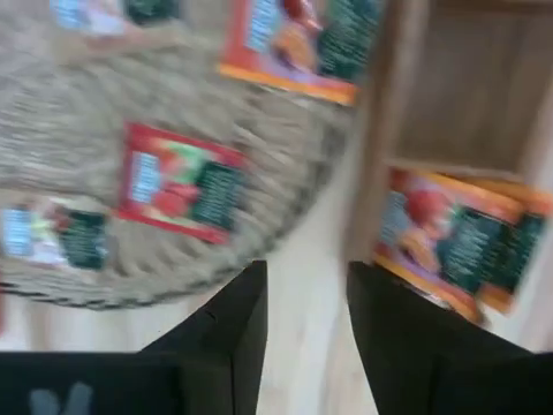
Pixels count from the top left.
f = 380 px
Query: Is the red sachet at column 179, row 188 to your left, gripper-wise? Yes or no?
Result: yes
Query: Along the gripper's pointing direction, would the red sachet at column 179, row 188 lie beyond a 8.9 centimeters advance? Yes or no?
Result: yes
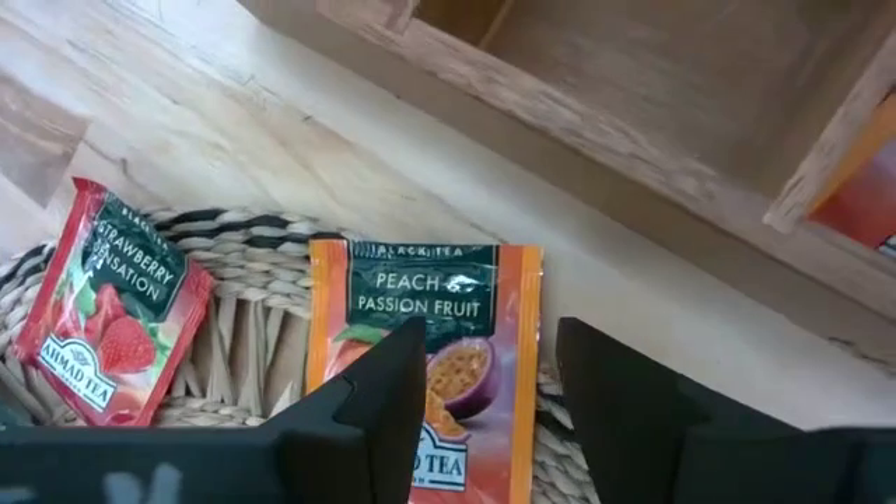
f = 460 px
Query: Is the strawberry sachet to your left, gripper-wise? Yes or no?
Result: yes
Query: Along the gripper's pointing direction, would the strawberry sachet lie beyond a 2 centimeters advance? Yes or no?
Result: yes
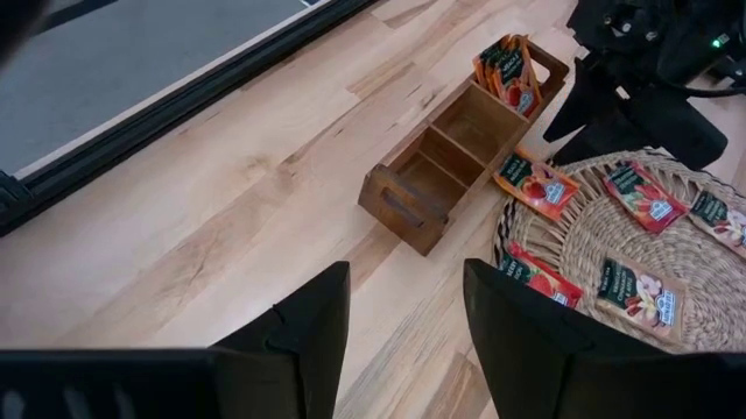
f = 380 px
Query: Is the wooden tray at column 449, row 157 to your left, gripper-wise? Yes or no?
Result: no
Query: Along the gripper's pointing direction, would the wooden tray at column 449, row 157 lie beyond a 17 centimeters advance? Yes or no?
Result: yes
